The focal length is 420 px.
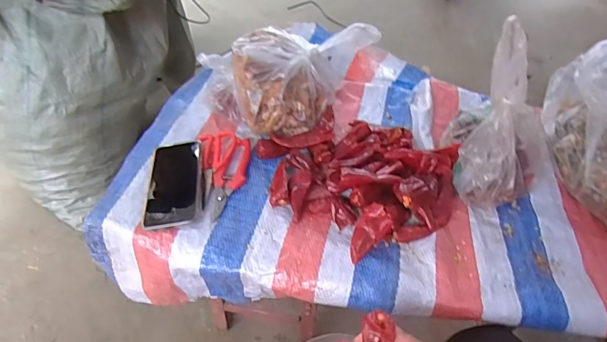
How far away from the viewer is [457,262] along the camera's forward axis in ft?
1.821

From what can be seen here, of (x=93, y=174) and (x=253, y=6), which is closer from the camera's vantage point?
(x=93, y=174)

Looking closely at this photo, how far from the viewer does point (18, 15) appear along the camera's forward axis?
0.987 metres

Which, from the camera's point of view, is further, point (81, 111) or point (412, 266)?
point (81, 111)

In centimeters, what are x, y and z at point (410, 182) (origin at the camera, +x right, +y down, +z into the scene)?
(15.3, 1.7, 59.1)

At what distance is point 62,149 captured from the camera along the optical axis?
1.086m

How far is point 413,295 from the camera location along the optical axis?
52.2 centimetres

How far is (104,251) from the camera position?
615mm

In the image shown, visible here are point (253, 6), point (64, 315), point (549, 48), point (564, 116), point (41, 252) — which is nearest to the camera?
point (564, 116)

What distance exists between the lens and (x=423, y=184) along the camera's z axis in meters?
0.582

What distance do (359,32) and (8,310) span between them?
100.5cm

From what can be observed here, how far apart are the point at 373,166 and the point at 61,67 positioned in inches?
32.78

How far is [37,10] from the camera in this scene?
0.983 m

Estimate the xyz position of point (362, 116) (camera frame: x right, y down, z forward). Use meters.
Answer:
(0.108, -0.101, 0.768)

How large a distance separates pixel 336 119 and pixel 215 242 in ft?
1.101

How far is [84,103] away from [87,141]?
10.9 centimetres

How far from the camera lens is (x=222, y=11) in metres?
2.073

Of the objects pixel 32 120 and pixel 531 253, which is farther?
pixel 32 120

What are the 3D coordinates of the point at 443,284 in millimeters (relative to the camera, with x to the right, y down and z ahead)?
(178, 144, 529)

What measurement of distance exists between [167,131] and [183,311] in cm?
50.5

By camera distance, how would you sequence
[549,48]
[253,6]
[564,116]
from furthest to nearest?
[253,6] > [549,48] > [564,116]

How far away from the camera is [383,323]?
1.414ft
